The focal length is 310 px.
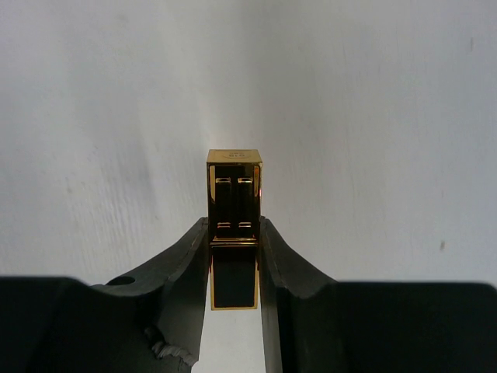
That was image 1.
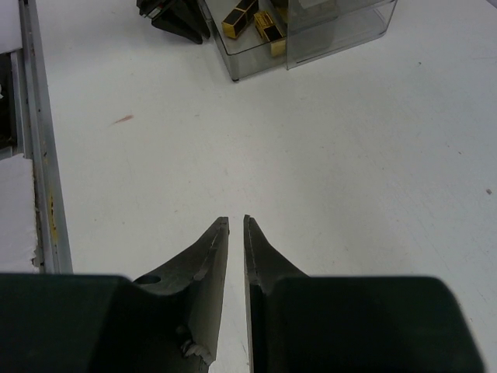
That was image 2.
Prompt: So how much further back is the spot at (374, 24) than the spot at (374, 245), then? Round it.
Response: 11 centimetres

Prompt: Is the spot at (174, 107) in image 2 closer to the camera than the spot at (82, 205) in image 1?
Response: no

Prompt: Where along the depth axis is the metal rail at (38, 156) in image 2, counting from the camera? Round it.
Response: 43 centimetres

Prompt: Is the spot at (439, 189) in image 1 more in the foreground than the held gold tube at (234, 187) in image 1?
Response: no

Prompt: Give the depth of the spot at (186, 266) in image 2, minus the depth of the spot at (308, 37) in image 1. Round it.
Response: -18 centimetres

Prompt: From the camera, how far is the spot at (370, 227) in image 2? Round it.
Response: 34 centimetres

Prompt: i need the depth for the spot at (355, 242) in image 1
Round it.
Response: 30 centimetres

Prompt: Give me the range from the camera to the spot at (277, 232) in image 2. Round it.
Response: 35 centimetres

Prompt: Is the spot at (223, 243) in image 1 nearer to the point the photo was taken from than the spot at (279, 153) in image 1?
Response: yes

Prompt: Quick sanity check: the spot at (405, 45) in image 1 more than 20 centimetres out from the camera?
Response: yes

